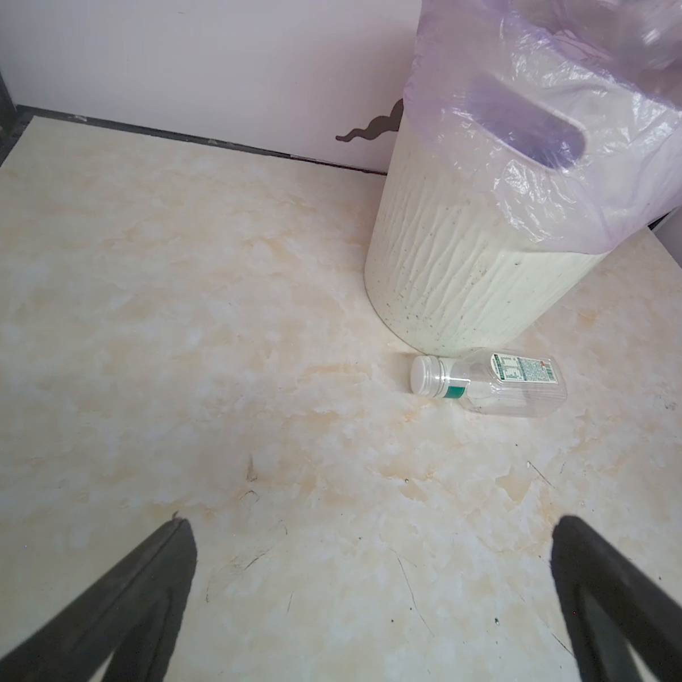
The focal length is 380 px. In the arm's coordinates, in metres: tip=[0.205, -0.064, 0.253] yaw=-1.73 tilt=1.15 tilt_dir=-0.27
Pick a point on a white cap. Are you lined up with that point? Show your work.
White cap: pixel (425, 375)
Spot straight below the gripper: (287, 618)
Offset right in the image ≈ 0.112 m
Offset up in the image ≈ 0.184 m
Image right, in the arm's axes = (cos(yaw), sin(yaw)) = (cos(-1.73), sin(-1.73)) = (-0.159, -0.987)
Image up, in the arm's axes = (-sin(yaw), cos(yaw)) = (0.987, -0.159)
Move = offset right × image right + offset up × image up = 0.112 × (-0.159, -0.987) + 0.184 × (0.987, -0.159) = (0.164, -0.140) m
Goal = tip + move = (0.205, -0.064) + (0.164, -0.140) = (0.369, -0.204) m
Length of the move = √(0.164² + (-0.140)²) = 0.216 m
Lined up (within 0.02 m)? 0.216 ≥ 0.02, so no
